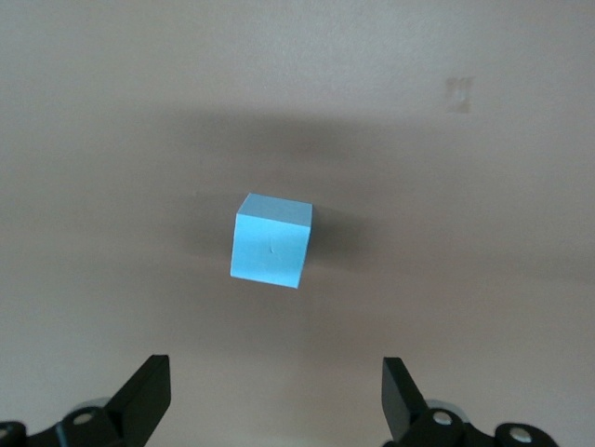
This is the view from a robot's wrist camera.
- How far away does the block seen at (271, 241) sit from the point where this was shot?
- 12 inches.
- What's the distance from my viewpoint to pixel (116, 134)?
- 13 inches.
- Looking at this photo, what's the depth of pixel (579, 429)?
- 18 inches.
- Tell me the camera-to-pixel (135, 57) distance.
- 12 inches.
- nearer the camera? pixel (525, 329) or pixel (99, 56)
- Pixel (99, 56).
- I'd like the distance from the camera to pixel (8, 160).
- 14 inches.
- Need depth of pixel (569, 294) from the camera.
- 15 inches.
